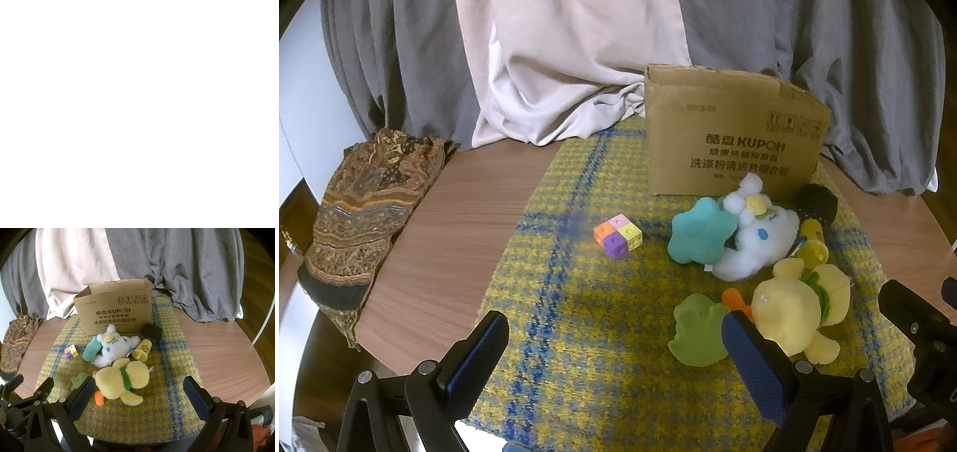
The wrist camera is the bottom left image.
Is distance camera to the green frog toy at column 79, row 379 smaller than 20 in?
Yep
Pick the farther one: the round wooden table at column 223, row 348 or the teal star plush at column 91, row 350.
The round wooden table
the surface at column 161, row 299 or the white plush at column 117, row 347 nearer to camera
The white plush at column 117, row 347
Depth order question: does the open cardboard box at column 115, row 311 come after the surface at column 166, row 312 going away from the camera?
Nope
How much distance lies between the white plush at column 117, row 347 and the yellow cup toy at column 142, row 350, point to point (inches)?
2.5 in
